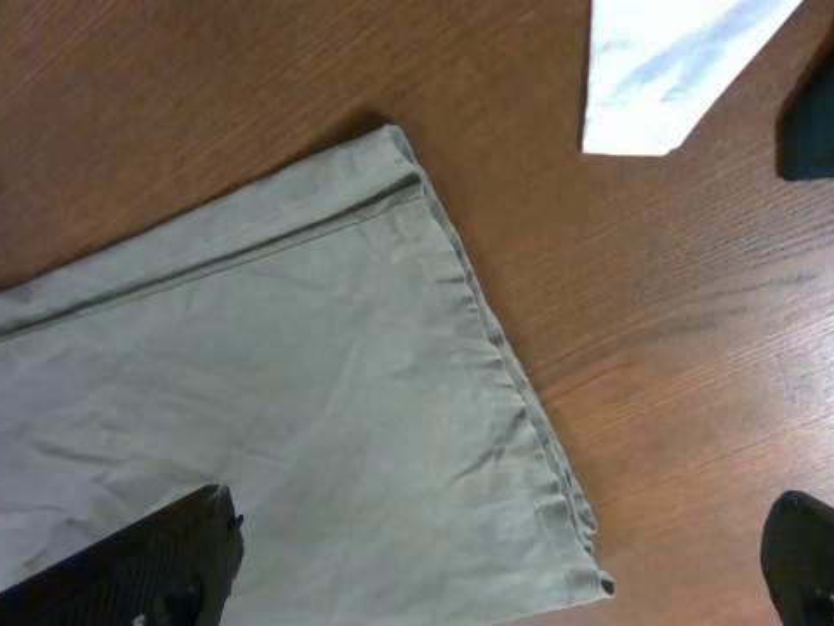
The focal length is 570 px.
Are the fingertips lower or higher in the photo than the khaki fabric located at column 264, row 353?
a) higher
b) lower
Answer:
b
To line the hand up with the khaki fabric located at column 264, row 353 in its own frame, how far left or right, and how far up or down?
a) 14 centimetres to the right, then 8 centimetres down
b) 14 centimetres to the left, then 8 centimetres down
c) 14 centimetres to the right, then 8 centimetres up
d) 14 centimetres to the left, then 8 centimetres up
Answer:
b
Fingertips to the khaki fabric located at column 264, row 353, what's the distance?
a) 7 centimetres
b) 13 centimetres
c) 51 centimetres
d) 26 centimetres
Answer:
d
